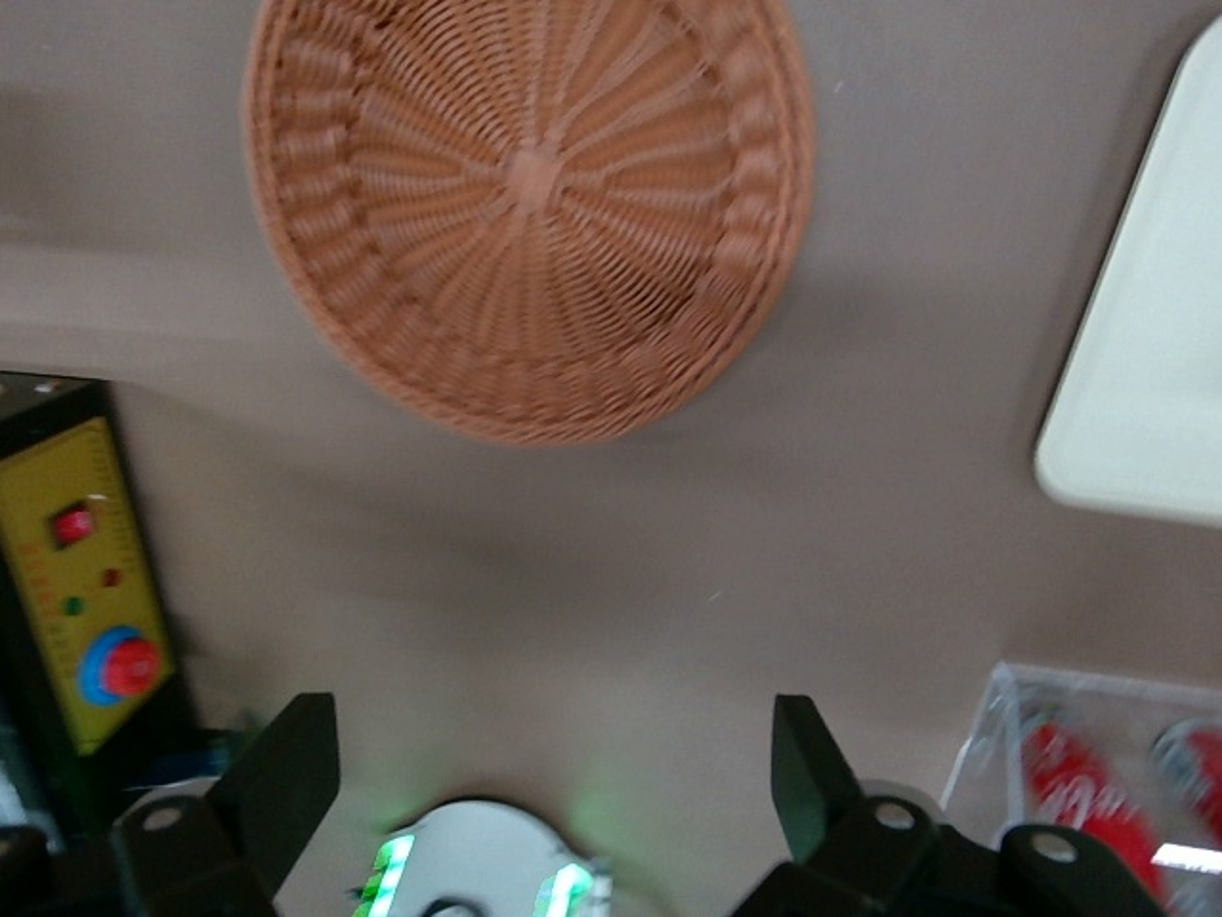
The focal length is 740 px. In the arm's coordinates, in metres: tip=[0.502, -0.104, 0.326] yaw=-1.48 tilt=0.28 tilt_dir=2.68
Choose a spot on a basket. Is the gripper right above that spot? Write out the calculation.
Basket: at (537, 205)
Going straight down, the gripper lands at: (665, 365)
Gap right in the picture ≈ -0.077 m
Gap up in the picture ≈ 0.085 m
Picture right, in the arm's axes = (cos(yaw), sin(yaw)) = (cos(-1.48), sin(-1.48)) = (0.091, -0.996)
Picture up, in the arm's axes = (-sin(yaw), cos(yaw)) = (0.996, 0.091)
Move = gap right * picture right + gap up * picture up = -0.077 * (0.091, -0.996) + 0.085 * (0.996, 0.091) = (0.078, 0.084) m
Goal = tip + move = (0.502, -0.104) + (0.078, 0.084) = (0.580, -0.020) m
Length of the move = sqrt(0.078^2 + 0.084^2) = 0.115 m
Lined up (within 0.02 m)? 0.115 >= 0.02, so no
